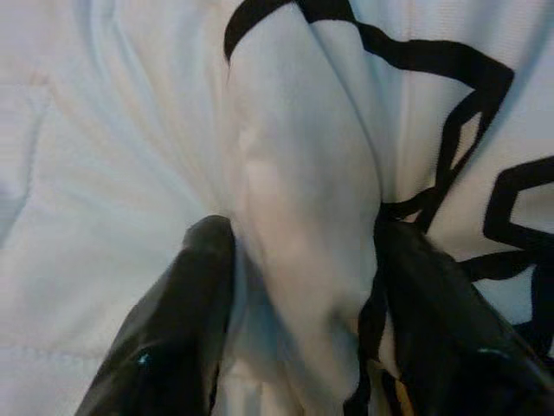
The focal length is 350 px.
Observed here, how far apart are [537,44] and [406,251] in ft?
0.17

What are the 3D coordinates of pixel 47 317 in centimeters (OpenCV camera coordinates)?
(-6.1, 2.9, 9.1)

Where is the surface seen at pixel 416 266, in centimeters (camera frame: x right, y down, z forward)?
(2.9, 1.3, 7.5)

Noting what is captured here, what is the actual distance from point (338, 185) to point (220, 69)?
0.145 feet

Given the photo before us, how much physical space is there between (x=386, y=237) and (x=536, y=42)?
5.2 cm

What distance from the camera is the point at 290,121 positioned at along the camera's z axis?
0.07 meters

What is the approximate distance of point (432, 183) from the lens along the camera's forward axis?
8.5 centimetres

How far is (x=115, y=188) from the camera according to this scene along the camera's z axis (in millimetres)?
103

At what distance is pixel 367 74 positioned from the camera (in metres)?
0.08

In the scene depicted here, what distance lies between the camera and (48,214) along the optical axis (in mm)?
101

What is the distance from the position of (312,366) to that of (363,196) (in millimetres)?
41

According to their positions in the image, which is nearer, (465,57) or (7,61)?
(465,57)

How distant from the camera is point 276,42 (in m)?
0.07

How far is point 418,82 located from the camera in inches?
3.19

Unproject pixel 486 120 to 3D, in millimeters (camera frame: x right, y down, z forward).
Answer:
(46, -19, 78)

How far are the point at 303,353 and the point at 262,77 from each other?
0.06m

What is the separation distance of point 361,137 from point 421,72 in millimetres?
21

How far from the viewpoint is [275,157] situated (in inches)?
2.82

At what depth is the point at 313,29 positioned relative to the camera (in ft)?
0.24
